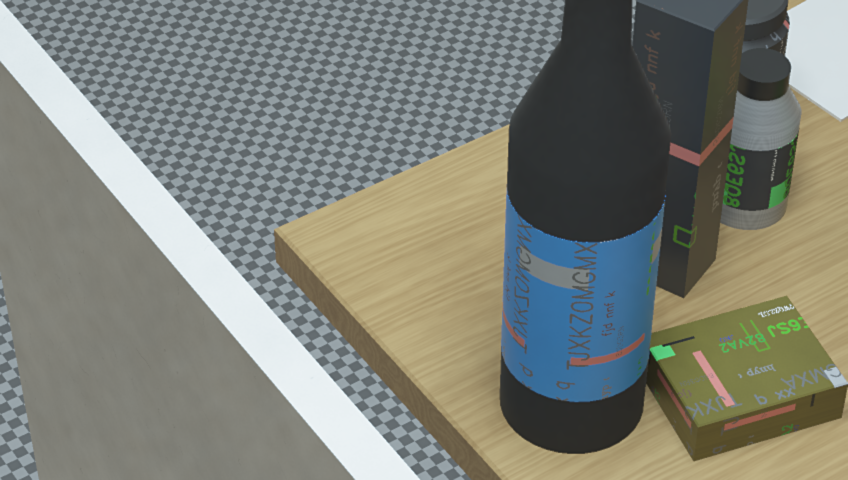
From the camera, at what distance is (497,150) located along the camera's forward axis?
1.30m

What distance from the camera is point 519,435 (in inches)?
44.80

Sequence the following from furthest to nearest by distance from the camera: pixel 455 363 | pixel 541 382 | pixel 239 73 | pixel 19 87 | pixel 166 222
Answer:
pixel 239 73 > pixel 455 363 > pixel 541 382 > pixel 19 87 > pixel 166 222

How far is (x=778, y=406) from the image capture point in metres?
1.12

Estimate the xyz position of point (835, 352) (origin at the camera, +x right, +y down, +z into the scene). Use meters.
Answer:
(0.221, 0.060, 1.181)

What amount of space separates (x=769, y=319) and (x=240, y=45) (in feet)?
5.88

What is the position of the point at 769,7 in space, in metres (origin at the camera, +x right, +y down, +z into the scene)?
(0.193, -0.130, 1.229)

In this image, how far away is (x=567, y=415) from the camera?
1.11 meters

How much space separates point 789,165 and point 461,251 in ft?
0.62

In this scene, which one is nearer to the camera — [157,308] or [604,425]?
[157,308]

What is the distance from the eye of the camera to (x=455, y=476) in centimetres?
234.3

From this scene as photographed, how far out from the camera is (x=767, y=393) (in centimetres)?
112.1

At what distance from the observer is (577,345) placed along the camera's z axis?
1.07 metres

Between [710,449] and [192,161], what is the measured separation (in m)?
1.66

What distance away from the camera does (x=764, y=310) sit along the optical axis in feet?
3.82

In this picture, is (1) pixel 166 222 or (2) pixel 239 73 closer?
(1) pixel 166 222

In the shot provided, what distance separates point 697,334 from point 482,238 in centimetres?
15.3
